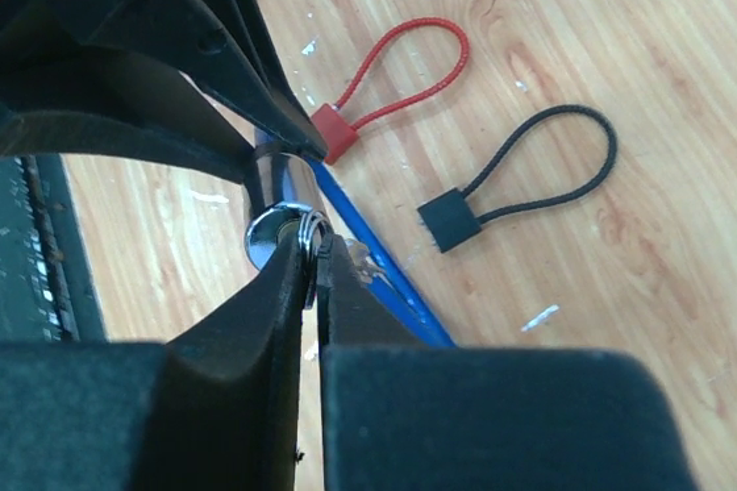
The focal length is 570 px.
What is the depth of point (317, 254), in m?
0.129
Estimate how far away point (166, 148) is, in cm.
18.0
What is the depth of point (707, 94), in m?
0.365
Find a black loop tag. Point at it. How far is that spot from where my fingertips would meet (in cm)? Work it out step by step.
Where the fingertips would meet: at (317, 249), depth ≈ 14.9 cm
Black loop tag: at (450, 220), depth ≈ 36.8 cm
Ahead = object depth − fingertip depth = 36.8 − 14.9 = 21.9 cm
Right of the fingertips ≈ 7.8 cm
Down from the fingertips ≈ 1.0 cm
Distance = √(ahead² + right² + down²) = √(21.9² + 7.8² + 1.0²) = 23.3 cm
